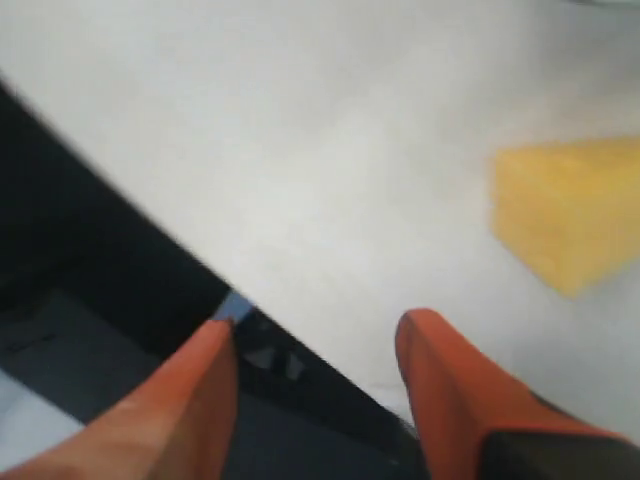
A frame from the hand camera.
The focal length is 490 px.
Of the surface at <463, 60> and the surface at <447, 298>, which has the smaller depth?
surface at <463, 60>
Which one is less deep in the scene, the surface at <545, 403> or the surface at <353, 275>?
surface at <545, 403>
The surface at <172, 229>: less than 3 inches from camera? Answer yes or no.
no
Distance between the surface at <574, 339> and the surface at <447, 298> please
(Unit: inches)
2.2
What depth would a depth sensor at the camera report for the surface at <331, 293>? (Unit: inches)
8.4
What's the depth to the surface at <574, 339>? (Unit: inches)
8.2
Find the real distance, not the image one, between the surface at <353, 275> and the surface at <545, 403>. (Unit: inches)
5.1
